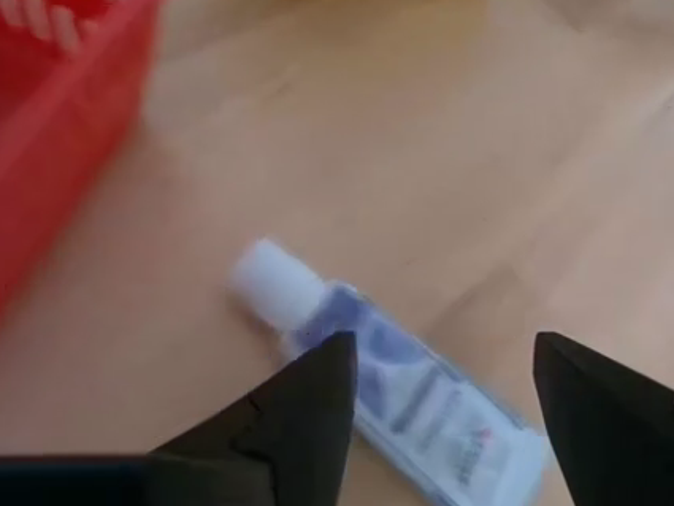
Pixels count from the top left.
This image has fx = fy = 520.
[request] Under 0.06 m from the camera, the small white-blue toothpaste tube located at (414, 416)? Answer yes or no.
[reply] no
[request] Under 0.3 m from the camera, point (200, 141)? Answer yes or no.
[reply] yes
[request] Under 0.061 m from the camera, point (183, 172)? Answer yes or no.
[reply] no
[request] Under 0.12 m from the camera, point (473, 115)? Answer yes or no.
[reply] no
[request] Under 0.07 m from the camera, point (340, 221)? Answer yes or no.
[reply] no
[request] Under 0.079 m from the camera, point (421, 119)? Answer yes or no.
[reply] no
